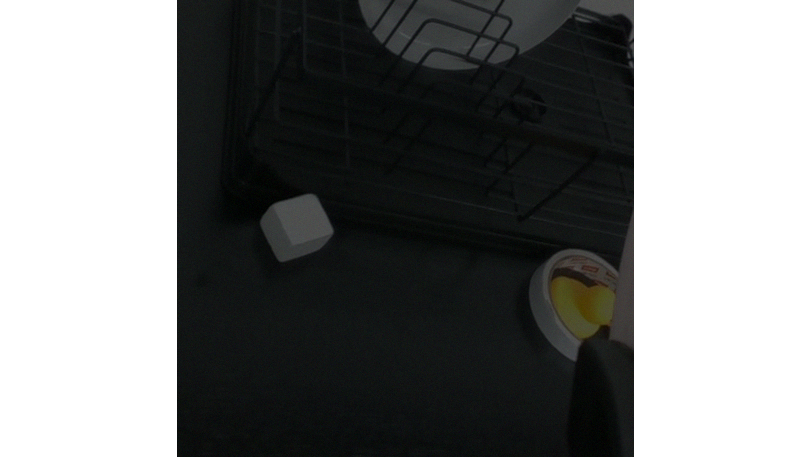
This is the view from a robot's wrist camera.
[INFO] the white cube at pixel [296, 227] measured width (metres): 0.045
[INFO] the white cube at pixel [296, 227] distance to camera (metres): 0.465
